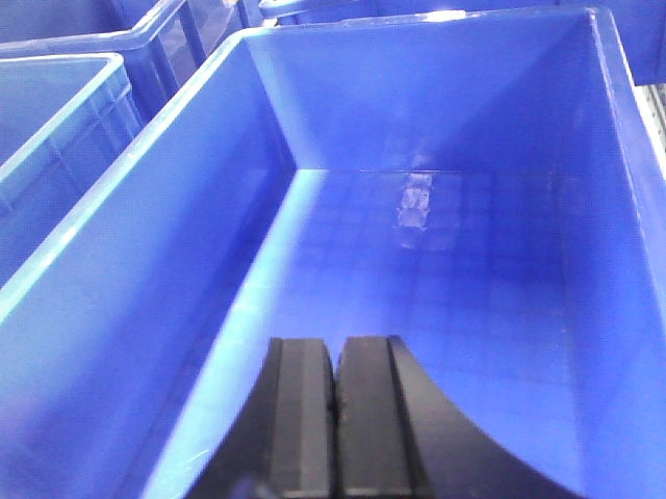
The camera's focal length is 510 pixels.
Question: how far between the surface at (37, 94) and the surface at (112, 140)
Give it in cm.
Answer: 12.9 cm

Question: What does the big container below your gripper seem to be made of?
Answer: Smooth, shiny plastic

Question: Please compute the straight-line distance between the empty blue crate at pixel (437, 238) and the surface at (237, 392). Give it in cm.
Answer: 23.6 cm

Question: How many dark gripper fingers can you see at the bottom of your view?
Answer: There are two gripper fingers.

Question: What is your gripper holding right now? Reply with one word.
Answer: Nothing

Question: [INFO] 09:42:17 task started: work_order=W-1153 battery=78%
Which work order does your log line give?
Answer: W-1153

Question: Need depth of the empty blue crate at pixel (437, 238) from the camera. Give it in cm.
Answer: 50.5 cm

